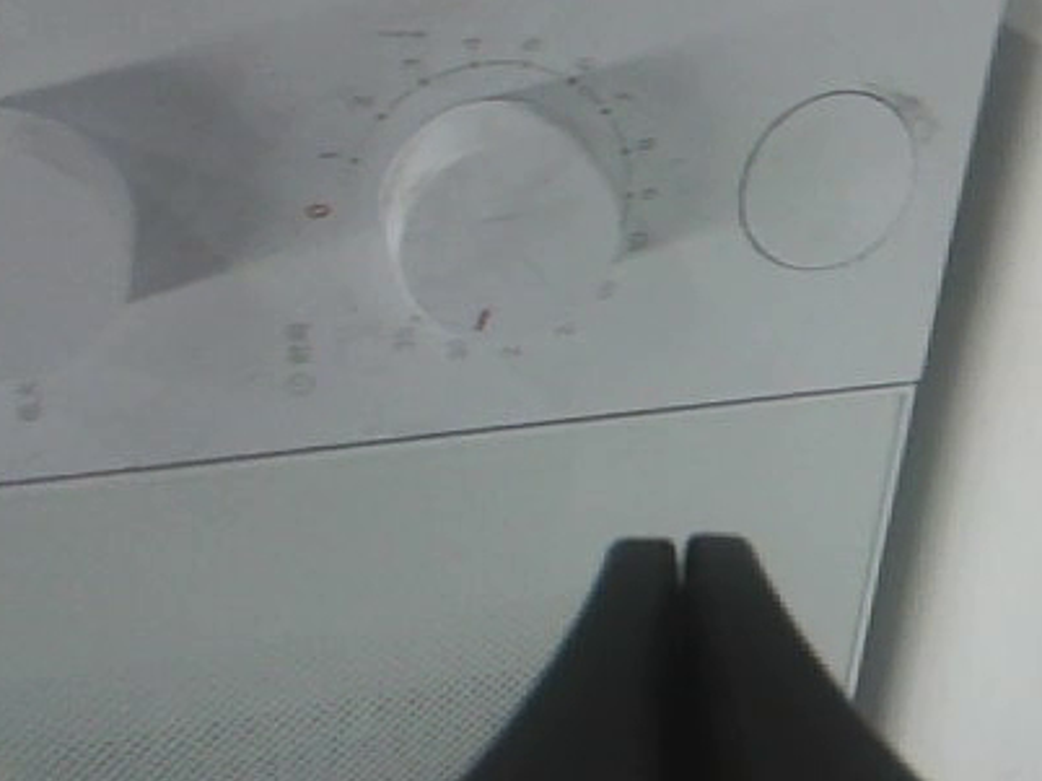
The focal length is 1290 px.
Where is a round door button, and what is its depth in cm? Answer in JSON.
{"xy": [825, 182], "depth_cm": 23.6}
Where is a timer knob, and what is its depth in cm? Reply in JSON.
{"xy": [509, 219], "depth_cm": 20.2}
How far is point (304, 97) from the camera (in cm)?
20.0
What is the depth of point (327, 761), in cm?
26.3
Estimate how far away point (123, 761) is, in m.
0.246
